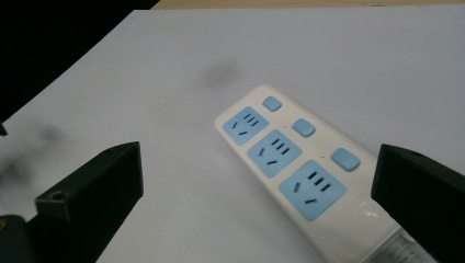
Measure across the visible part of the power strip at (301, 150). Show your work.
Real size ~ 16.5 cm
Edge pixels: (251, 91), (382, 247)
Apparent size = sqrt((382 - 251)**2 + (247 - 91)**2) = 204 px
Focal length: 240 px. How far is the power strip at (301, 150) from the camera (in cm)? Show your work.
Distance from the camera = focal length * real size / apparent size = 240 * 16.5 / 204 = 19.4 cm
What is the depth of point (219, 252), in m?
0.19
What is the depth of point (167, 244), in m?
0.21
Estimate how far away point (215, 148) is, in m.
0.25
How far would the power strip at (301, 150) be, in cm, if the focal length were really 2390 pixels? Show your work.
Distance from the camera = focal length * real size / apparent size = 2390 * 16.5 / 204 = 193.3 cm
